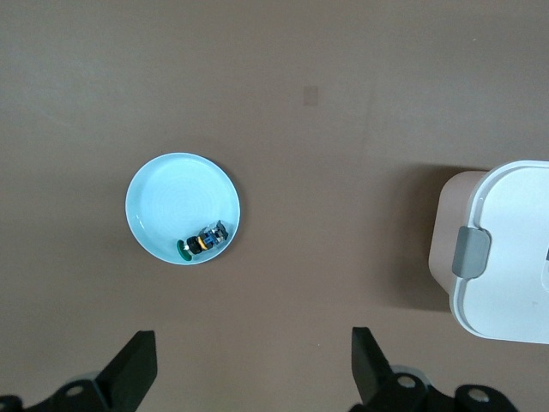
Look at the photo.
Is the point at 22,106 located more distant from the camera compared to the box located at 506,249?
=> yes
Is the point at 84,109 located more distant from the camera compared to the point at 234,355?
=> no
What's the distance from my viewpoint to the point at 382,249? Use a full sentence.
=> Looking through the camera, the point at 382,249 is about 564 millimeters away.
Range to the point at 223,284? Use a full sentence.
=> The point at 223,284 sits 576 millimeters from the camera.
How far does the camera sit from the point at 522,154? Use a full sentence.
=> The point at 522,154 has a depth from the camera of 534 millimeters.
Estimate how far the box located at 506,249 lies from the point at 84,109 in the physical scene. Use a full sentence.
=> distance from the point at 84,109 to the box located at 506,249 is roughly 633 millimeters
